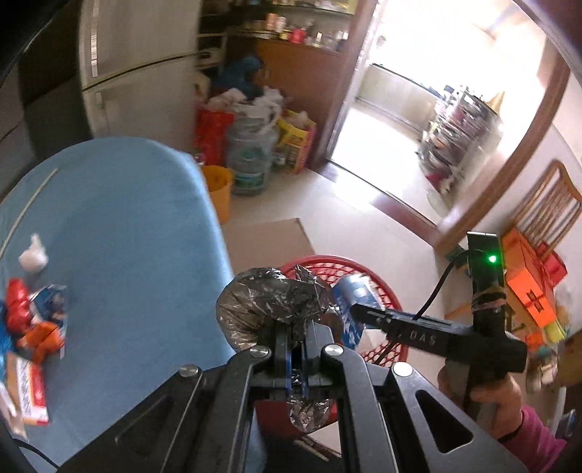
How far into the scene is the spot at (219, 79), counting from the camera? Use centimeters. roughly 109.2 centimeters
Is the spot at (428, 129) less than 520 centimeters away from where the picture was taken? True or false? true
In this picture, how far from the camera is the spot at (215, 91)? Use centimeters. roughly 107.1 centimeters
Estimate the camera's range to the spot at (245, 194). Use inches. roughly 44.3 inches
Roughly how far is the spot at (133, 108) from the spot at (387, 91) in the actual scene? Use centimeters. roughly 350.3 centimeters
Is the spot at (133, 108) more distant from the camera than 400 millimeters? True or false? true
